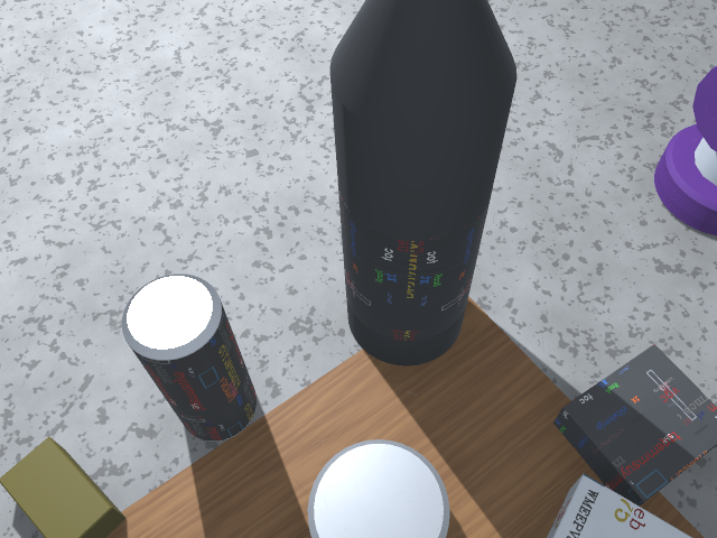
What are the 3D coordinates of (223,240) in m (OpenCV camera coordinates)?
(-0.111, -0.024, 0.547)

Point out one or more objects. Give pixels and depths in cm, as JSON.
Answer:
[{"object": "can", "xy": [192, 354], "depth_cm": 34.6}, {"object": "block", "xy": [59, 494], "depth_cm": 40.8}, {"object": "box", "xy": [643, 426], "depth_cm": 41.9}]

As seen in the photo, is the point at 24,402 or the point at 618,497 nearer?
the point at 618,497

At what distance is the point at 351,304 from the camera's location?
45.5cm

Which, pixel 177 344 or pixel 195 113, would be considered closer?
pixel 177 344

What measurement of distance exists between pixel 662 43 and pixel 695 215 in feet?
0.798

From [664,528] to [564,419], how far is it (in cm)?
8.6

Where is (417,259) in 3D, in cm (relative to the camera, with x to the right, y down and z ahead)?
(3.3, -0.5, 36.5)

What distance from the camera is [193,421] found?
0.419 metres

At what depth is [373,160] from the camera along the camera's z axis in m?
0.310

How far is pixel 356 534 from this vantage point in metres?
0.383

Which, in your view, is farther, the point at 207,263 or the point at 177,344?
the point at 207,263

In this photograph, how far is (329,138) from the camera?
0.609 metres

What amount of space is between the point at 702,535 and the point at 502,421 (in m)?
0.140

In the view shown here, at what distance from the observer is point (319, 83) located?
650 mm

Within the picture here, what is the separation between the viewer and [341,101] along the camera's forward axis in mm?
299

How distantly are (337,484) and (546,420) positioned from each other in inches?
6.09

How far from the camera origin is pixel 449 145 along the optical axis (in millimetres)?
293
